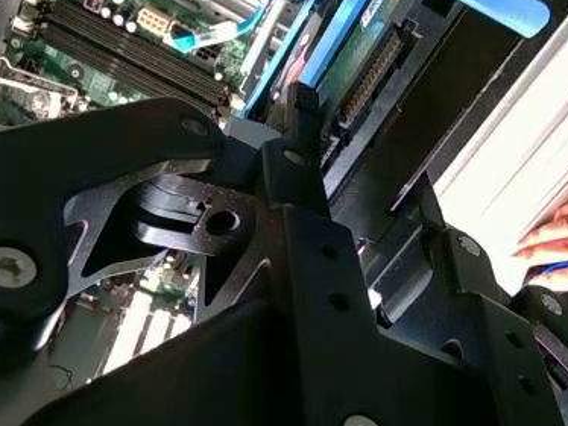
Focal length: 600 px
Estimate the real-world distance between the spot at pixel (x=521, y=417) and the spot at pixel (x=377, y=272).
about 0.063 metres
Need the camera-distance difference: the spot at pixel (x=465, y=21) minus the spot at pixel (x=521, y=417).
about 0.047 metres
How long would a straight line from the spot at pixel (x=47, y=9) to the spot at pixel (x=176, y=226) be?
about 0.352 metres
Which one is closer to the lens, the spot at pixel (x=394, y=38) or the spot at pixel (x=176, y=226), in this image?
the spot at pixel (x=176, y=226)
At what distance from the camera does the spot at pixel (x=556, y=138) appear?
about 0.452 metres
How far are the spot at pixel (x=556, y=138) and the spot at pixel (x=394, y=38) from each other?
about 0.369 metres
